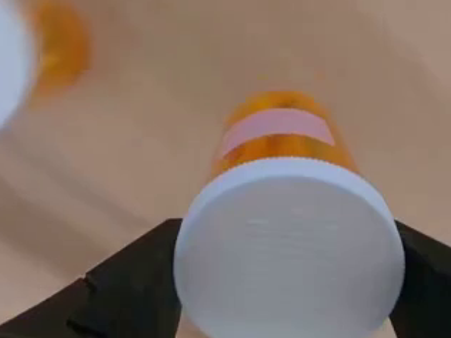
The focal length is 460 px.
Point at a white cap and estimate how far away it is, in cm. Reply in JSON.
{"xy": [289, 268], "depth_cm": 8.7}
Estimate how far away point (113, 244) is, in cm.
25.2
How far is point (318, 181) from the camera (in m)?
0.081
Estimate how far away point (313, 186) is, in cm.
8.1
